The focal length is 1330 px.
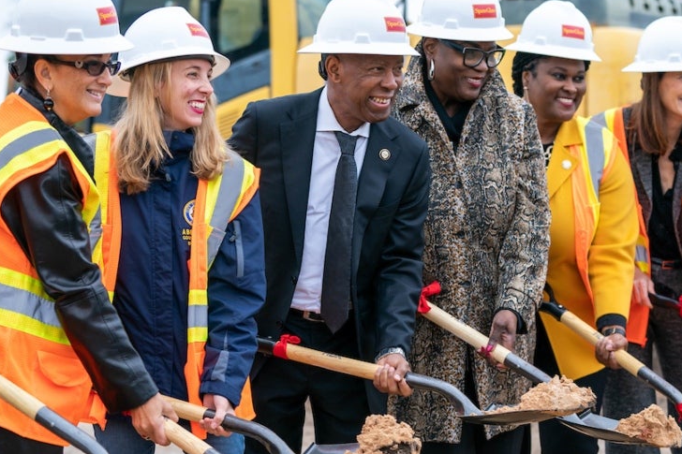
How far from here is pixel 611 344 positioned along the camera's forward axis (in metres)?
4.90

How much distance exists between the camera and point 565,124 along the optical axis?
5.24 metres

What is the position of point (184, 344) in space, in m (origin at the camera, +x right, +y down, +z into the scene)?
(-0.47, 0.35, 4.00)

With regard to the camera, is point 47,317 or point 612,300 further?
point 612,300

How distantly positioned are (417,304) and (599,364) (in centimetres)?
104

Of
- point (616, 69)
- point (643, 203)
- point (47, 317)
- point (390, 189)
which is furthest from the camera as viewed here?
point (616, 69)

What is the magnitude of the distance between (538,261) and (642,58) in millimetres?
1296

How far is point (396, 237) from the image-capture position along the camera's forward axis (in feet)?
14.7

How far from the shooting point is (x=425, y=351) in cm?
471

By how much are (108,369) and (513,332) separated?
5.11 ft

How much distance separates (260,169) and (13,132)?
1.06 m

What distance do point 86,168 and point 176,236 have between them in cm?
39

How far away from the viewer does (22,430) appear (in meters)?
3.48

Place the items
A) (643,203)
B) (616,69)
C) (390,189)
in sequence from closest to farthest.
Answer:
(390,189), (643,203), (616,69)

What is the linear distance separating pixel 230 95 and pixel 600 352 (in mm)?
6335

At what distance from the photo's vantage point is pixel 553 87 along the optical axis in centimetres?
513

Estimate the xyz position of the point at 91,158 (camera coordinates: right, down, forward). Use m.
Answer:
(-0.69, -0.19, 3.75)

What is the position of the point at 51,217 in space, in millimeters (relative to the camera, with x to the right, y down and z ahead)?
(-747, -24, 3478)

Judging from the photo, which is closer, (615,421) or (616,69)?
(615,421)

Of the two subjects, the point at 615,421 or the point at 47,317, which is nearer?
the point at 47,317

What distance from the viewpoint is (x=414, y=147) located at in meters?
4.50

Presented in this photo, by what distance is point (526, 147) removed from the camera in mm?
4722

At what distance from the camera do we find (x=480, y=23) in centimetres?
470
